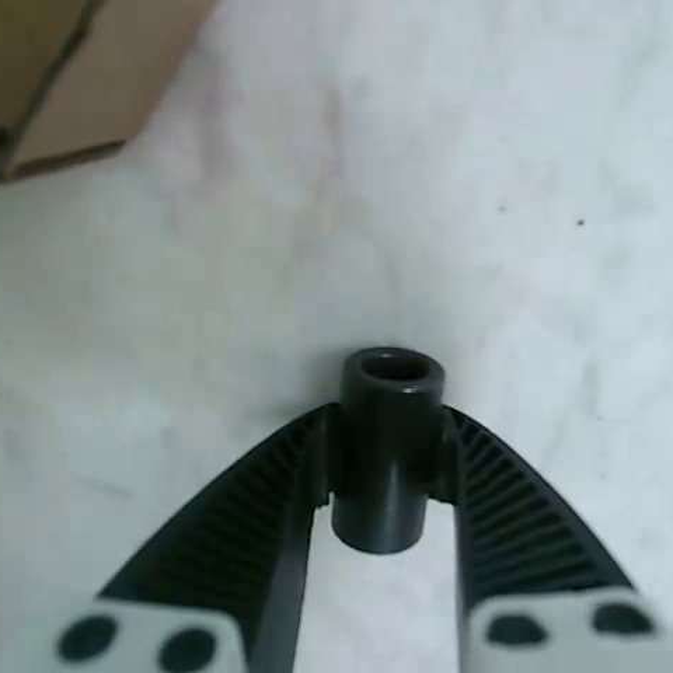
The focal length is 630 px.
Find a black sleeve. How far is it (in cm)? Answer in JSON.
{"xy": [387, 449], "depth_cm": 11.7}
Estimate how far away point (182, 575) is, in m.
0.085
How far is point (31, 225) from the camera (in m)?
0.117
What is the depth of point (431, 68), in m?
0.106
